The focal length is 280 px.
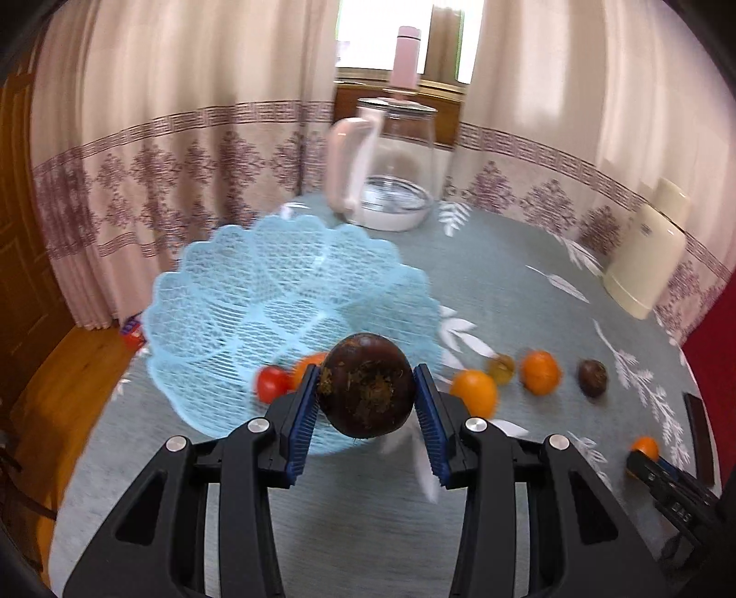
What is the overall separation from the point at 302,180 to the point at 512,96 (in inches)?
19.39

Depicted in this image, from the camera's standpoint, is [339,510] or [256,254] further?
[256,254]

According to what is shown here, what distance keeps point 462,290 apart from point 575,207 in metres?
0.44

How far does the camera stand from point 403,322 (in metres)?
0.23

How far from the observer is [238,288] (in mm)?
242

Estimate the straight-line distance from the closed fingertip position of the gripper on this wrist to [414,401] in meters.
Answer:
0.03

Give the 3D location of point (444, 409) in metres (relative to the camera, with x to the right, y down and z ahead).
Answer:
(0.026, 0.035, 0.085)

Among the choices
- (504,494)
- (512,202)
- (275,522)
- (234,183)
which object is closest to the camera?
(504,494)

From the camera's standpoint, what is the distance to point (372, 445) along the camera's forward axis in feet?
0.57

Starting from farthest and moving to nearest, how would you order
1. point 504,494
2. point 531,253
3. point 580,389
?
point 531,253, point 580,389, point 504,494

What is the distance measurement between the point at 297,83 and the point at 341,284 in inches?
18.44

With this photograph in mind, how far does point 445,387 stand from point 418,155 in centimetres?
33.9

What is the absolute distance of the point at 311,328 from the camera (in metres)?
0.24

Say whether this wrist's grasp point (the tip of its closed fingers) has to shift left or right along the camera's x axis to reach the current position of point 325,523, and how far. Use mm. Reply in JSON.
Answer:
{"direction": "left", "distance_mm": 23}

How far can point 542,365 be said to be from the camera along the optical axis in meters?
0.20

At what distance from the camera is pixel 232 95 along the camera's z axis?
460 mm

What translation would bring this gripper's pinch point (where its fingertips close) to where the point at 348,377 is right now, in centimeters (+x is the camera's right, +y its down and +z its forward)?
(-0.6, -0.7, -2.9)

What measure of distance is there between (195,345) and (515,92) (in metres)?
0.65

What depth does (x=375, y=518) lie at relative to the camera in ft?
0.44

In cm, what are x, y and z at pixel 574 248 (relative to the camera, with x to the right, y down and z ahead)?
(42.6, -10.9, 45.6)

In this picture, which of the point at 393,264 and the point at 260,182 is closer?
the point at 393,264

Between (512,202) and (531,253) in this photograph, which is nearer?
(531,253)

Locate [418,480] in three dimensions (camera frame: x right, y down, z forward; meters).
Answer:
(0.035, 0.117, 0.157)

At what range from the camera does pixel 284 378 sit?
178 mm

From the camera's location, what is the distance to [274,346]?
0.723 ft

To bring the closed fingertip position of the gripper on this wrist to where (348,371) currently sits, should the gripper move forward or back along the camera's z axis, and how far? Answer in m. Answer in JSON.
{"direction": "back", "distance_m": 0.028}

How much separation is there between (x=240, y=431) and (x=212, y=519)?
0.11m
